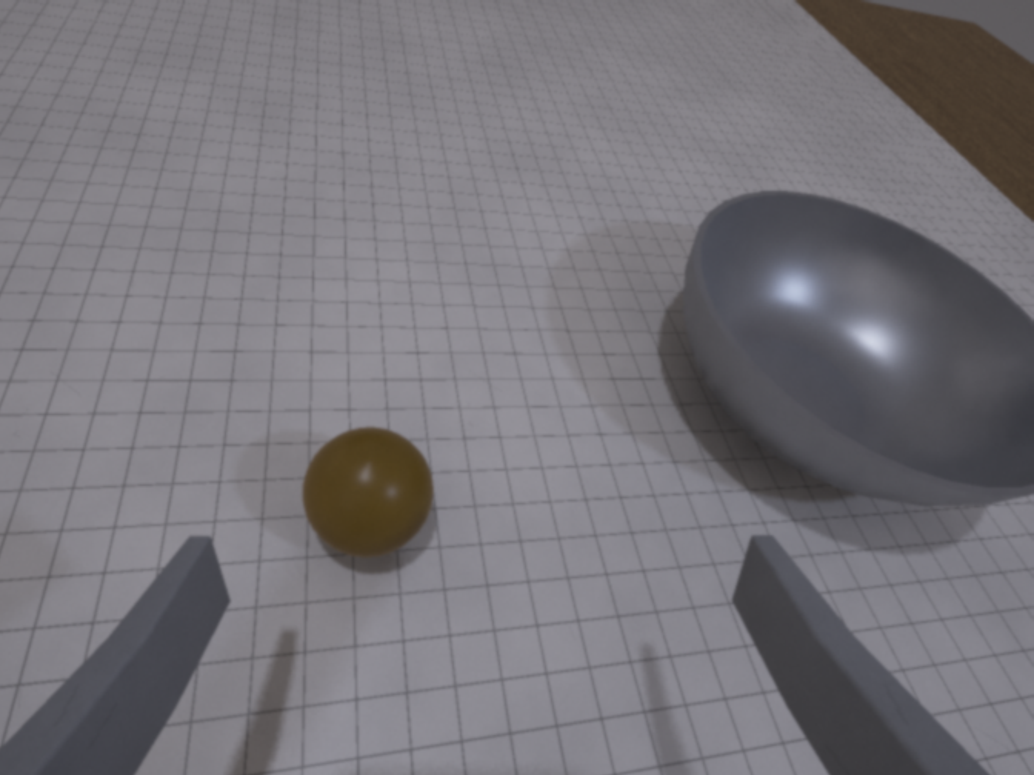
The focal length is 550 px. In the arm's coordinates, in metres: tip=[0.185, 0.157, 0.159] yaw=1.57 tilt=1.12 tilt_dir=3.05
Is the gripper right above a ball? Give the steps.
Ball: at (368, 492)
Spot straight below the gripper: (434, 653)
Error right in the picture ≈ -0.025 m
Error up in the picture ≈ 0.033 m
Picture right, in the arm's axes = (cos(yaw), sin(yaw)) = (cos(1.57), sin(1.57)) = (0.001, 1.000)
Picture up, in the arm's axes = (-sin(yaw), cos(yaw)) = (-1.000, 0.001)
Move = error right × picture right + error up × picture up = -0.025 × (0.001, 1.000) + 0.033 × (-1.000, 0.001) = (-0.033, -0.025) m
New position = tip + move = (0.185, 0.157) + (-0.033, -0.025) = (0.152, 0.132) m
Length of the move = √((-0.033)² + (-0.025)²) = 0.041 m
Lined up (within 0.02 m)? 0.041 ≥ 0.02, so no
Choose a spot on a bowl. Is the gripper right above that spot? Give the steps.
Bowl: at (862, 351)
Spot straight below the gripper: (434, 653)
Error right in the picture ≈ 0.206 m
Error up in the picture ≈ 0.147 m
Picture right, in the arm's axes = (cos(yaw), sin(yaw)) = (cos(1.57), sin(1.57)) = (0.001, 1.000)
Picture up, in the arm's axes = (-sin(yaw), cos(yaw)) = (-1.000, 0.001)
Move = error right × picture right + error up × picture up = 0.206 × (0.001, 1.000) + 0.147 × (-1.000, 0.001) = (-0.147, 0.206) m
New position = tip + move = (0.185, 0.157) + (-0.147, 0.206) = (0.038, 0.363) m
Length of the move = √((-0.147)² + 0.206²) = 0.253 m
Lined up (within 0.02 m)? 0.253 ≥ 0.02, so no
